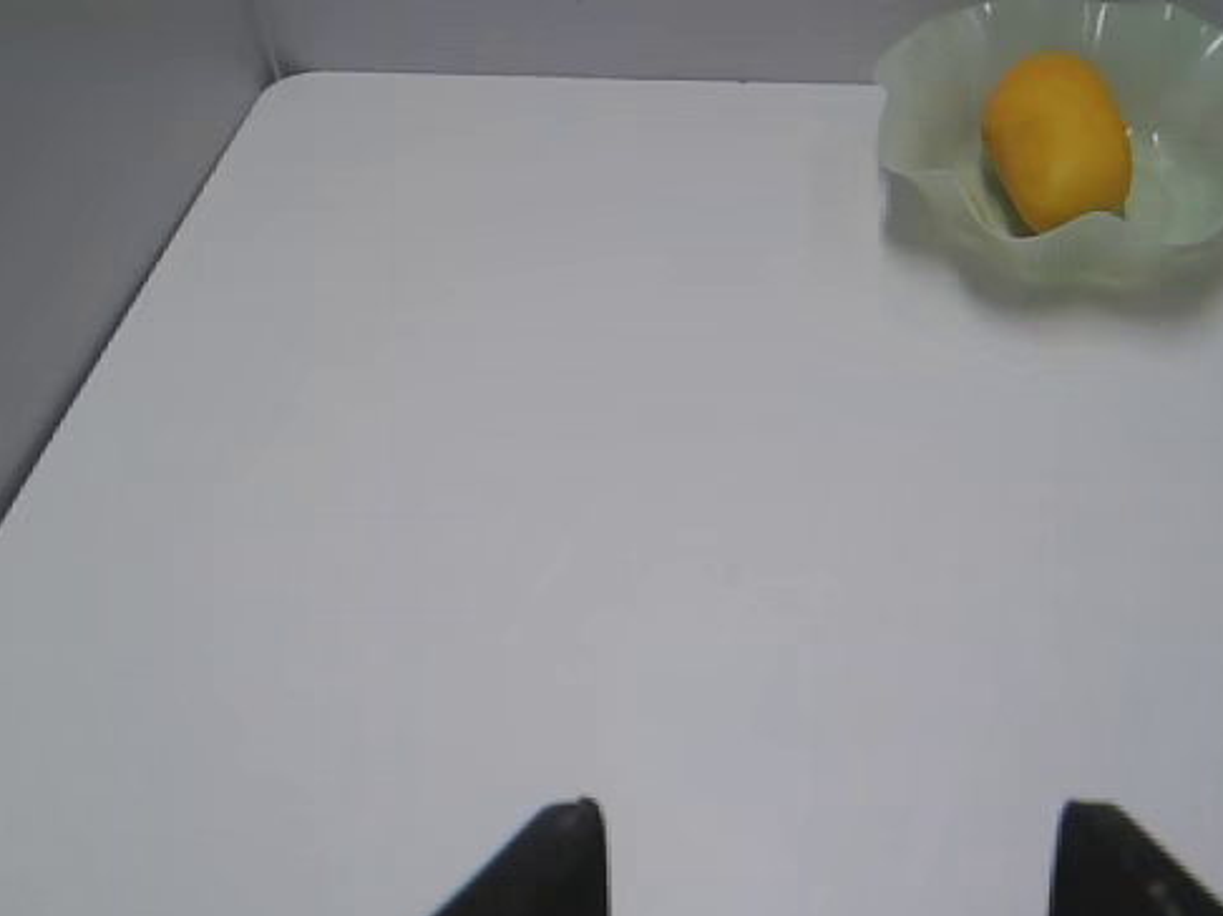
If an object at the centre and the yellow mango were listed from left to right, would the yellow mango be listed before or after the centre object?
A: after B: before
A
To find the yellow mango in a copy of this photo rotated 180 degrees, should you look on the right or left?
A: right B: left
B
